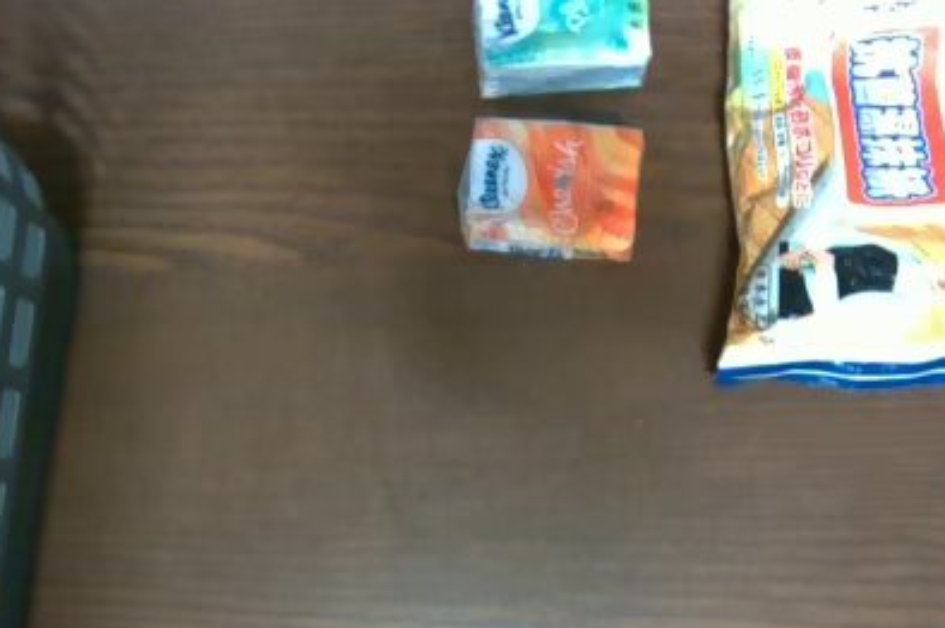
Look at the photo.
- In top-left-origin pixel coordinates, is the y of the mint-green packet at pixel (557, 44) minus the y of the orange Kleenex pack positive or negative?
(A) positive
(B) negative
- (B)
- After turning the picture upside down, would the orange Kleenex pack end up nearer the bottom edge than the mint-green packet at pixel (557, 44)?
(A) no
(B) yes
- (A)
